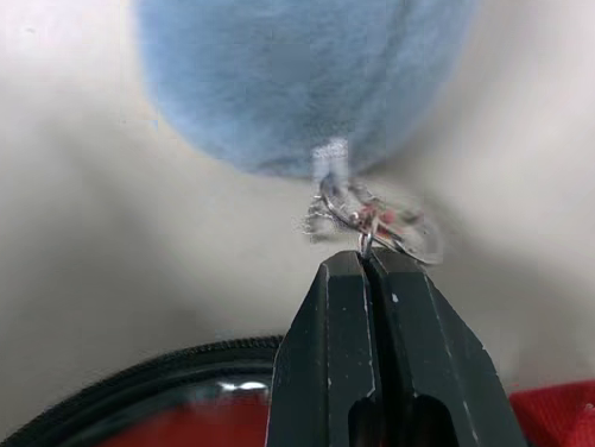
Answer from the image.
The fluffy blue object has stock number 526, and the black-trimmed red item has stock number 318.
**What's the z-distance of the ball at pixel (x=304, y=43) from the camera?**
0.084 meters

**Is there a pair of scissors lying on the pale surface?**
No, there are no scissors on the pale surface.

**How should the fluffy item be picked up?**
Grip its metal ring gently and lift slowly.

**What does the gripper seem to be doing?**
Picking up a fuzzy keychain by its ring.

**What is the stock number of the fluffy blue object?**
Stock number 526.

